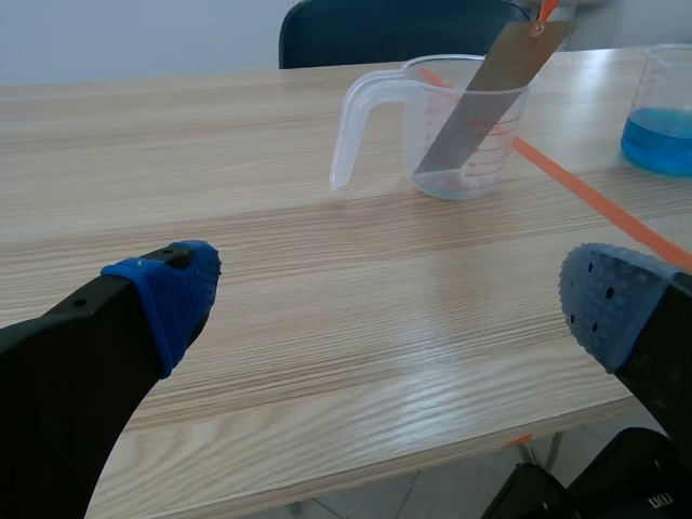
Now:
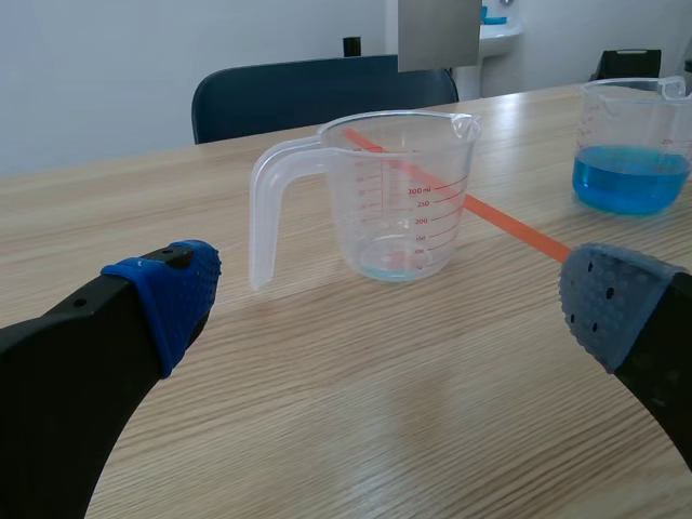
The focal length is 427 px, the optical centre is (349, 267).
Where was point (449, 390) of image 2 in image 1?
[472, 275]
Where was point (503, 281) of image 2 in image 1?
[534, 211]
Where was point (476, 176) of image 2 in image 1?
[534, 125]
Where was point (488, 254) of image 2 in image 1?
[527, 189]
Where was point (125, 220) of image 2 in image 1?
[227, 127]
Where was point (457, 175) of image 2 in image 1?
[510, 115]
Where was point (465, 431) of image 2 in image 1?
[478, 299]
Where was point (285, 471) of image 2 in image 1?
[350, 303]
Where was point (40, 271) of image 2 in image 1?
[166, 158]
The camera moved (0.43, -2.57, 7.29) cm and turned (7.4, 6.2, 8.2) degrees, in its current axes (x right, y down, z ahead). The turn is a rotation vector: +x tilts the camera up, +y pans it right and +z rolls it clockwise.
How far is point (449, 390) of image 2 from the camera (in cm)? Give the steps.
Same point in image 1: (472, 275)
Lens distortion: small
With the camera's turn undone = (472, 275) rotated by (-7.4, -6.2, -8.2) degrees = (428, 315)
Disparity in y = 315 - 390 = -75 px
Pixels from centre = 315 - 267 = 48 px
Depth = (focal length * move down - pixels from centre * move ahead) / disparity = (427 * (-2.57) - 48 * 7.29) / (-75) = (-1097.39 - 349.92) / (-75) = -1447.31 / (-75) = 19.3 cm
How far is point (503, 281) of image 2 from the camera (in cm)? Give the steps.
Same point in image 1: (534, 211)
Lens distortion: small
With the camera's turn undone = (534, 211) rotated by (-7.4, -6.2, -8.2) degrees = (474, 246)
Disparity in y = 246 - 281 = -35 px
Pixels from centre = 246 - 267 = -21 px
Depth = (focal length * move down - pixels from centre * move ahead) / disparity = (427 * (-2.57) - (-21) * 7.29) / (-35) = (-1097.39 - (-153.09)) / (-35) = -944.3 / (-35) = 27.0 cm
